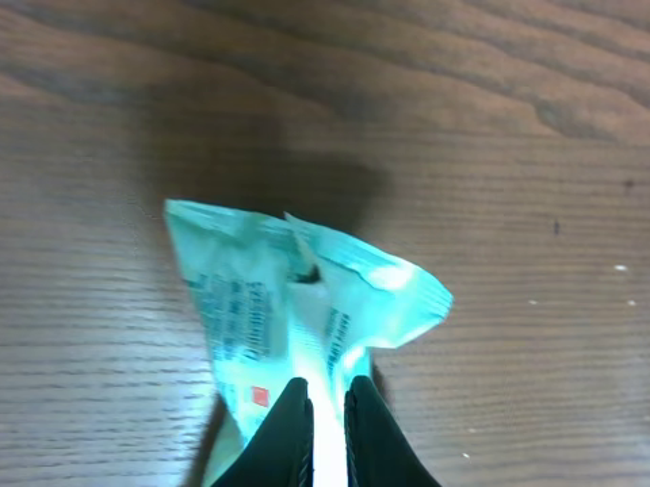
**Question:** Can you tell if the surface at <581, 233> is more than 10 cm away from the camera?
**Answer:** Yes.

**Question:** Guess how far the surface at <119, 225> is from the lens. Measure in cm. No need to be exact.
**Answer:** 14 cm.

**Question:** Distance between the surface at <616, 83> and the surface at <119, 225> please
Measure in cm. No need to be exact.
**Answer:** 20 cm.

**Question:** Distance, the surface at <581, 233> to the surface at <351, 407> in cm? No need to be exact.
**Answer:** 15 cm.

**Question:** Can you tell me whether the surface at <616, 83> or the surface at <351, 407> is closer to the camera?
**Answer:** The surface at <351, 407>.

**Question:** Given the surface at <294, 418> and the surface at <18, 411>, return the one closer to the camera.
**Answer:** The surface at <294, 418>.

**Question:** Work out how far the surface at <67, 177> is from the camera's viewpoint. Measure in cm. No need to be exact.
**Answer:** 14 cm.

